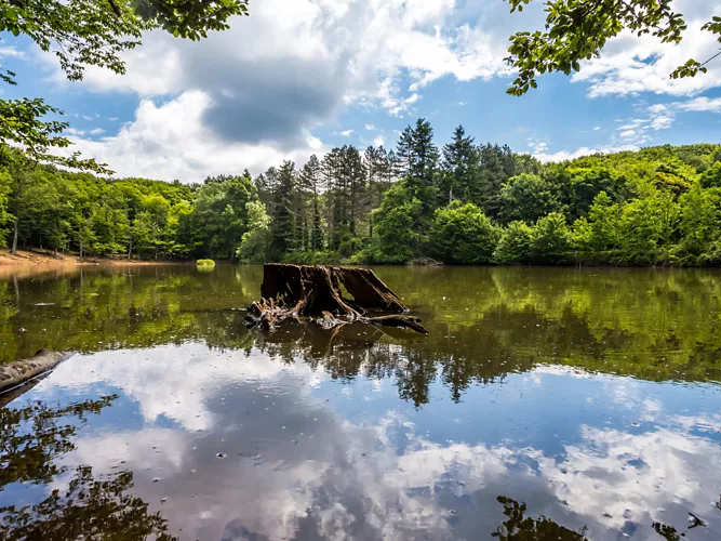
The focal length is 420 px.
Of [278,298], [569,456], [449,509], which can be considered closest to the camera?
[449,509]

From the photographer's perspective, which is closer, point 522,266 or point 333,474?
point 333,474

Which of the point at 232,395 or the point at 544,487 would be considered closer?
the point at 544,487

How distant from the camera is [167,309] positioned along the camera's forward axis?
13.8 m

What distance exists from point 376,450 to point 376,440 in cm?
22

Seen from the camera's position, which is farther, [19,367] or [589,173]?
[589,173]

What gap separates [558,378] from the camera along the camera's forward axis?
6.66 m

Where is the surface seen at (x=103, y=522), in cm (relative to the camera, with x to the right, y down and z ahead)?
(-185, 180, 294)

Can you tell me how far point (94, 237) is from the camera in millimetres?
63134

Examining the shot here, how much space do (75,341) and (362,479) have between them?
801 centimetres

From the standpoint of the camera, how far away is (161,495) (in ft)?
10.9

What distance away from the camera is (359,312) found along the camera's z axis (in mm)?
13038

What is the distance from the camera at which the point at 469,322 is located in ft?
38.2

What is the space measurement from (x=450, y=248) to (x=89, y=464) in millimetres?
57565

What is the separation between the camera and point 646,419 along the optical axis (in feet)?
16.5

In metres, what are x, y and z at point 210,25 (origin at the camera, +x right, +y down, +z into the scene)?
(-1.90, -3.09, 5.21)

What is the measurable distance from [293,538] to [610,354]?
7.43m

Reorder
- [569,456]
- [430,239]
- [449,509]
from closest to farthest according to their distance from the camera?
[449,509], [569,456], [430,239]

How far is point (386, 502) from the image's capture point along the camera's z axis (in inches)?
131

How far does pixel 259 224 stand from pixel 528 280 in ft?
158

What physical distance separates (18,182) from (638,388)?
67734mm

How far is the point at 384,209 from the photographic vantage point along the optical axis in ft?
203

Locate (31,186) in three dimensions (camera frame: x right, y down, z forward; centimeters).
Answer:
(-4350, -1108, 5385)
